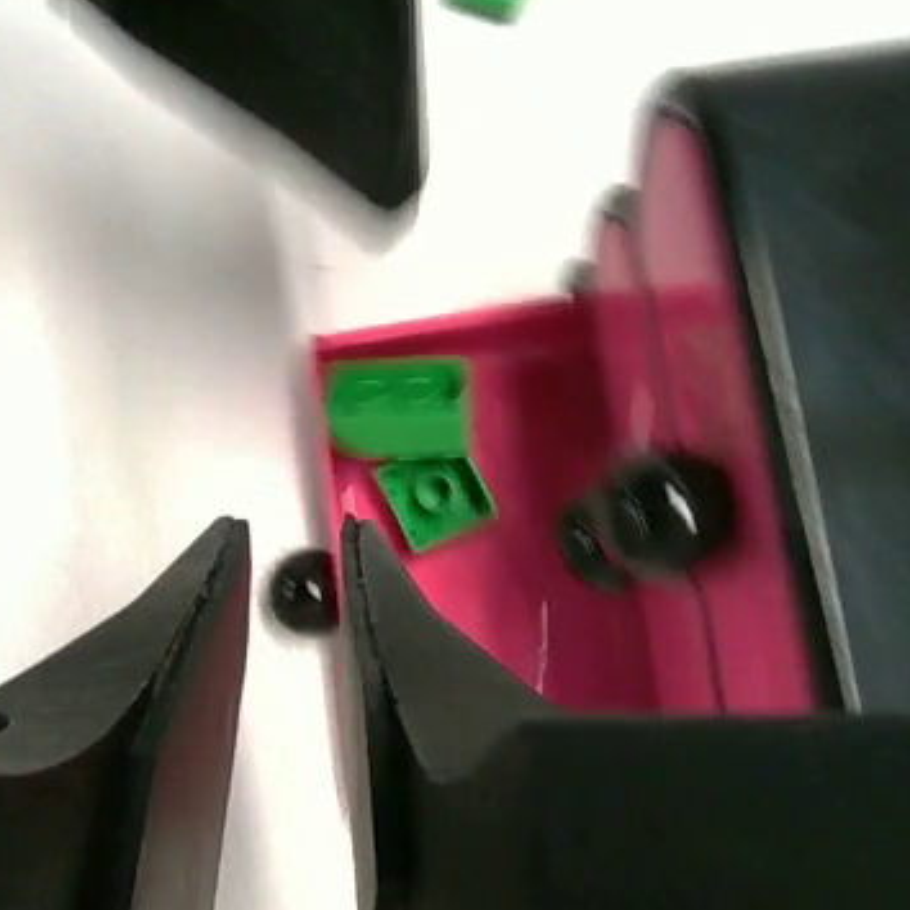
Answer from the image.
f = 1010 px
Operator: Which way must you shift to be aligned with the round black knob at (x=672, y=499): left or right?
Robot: Right
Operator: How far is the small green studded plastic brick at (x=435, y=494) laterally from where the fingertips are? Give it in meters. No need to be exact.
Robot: 0.04 m to the right
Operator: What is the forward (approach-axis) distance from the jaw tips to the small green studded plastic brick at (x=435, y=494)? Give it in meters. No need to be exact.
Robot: 0.12 m
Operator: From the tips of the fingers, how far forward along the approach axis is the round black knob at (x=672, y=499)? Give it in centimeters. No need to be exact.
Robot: 4 cm
